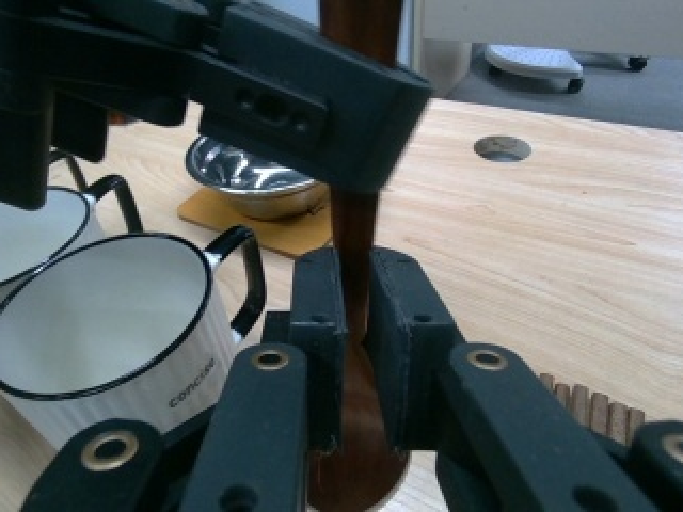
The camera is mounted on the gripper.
Prompt: What's the camera's distance to the spot at [421, 406]?
Response: The spot at [421, 406] sits about 76 mm away.

Prompt: I want to know how far the spot at [97, 169] is from the spot at [472, 336].
Response: approx 398 mm

Prompt: Find the distance between the spot at [421, 406] and the spot at [425, 154].
Response: Estimated: 382 mm.

Prompt: Depth reading at the spot at [511, 150]?
Response: Roughly 430 mm from the viewpoint.

Prompt: Can you see whether the spot at [425, 154] or the spot at [472, 336] is farther from the camera?
Response: The spot at [425, 154] is deeper.

